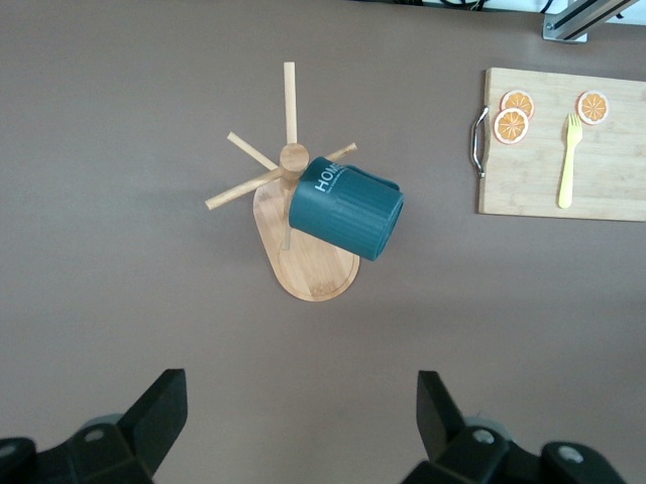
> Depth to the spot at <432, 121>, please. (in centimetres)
64.1 centimetres.
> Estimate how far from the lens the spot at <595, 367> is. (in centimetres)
70.1 centimetres.
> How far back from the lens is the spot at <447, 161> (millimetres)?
648 millimetres.
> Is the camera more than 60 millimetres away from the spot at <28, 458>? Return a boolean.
True
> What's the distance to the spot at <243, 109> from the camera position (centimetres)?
60.3 centimetres.
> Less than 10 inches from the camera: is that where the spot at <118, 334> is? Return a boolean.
False
